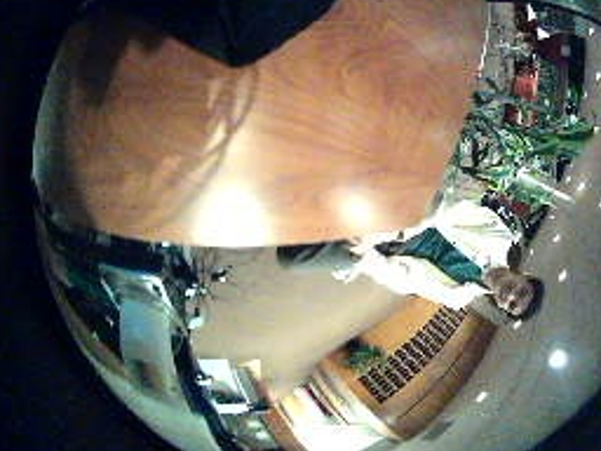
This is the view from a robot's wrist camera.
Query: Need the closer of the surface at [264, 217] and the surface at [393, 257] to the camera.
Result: the surface at [264, 217]
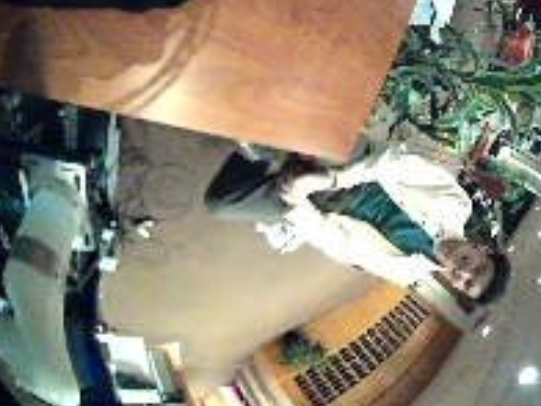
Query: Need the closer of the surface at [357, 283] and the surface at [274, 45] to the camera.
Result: the surface at [274, 45]
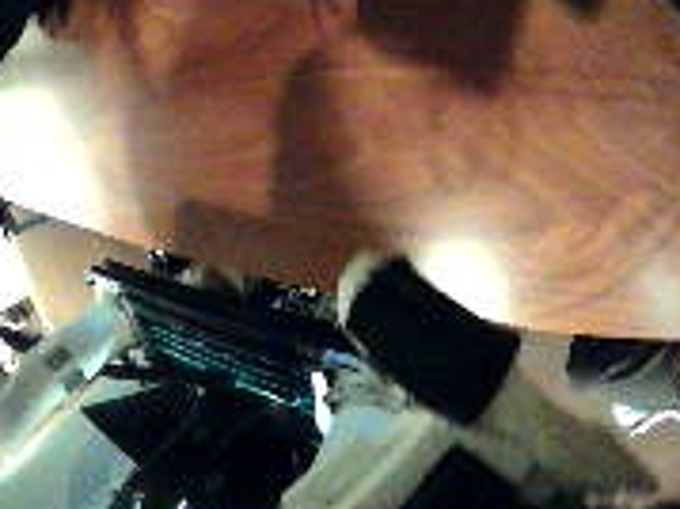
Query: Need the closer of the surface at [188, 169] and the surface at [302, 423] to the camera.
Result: the surface at [188, 169]
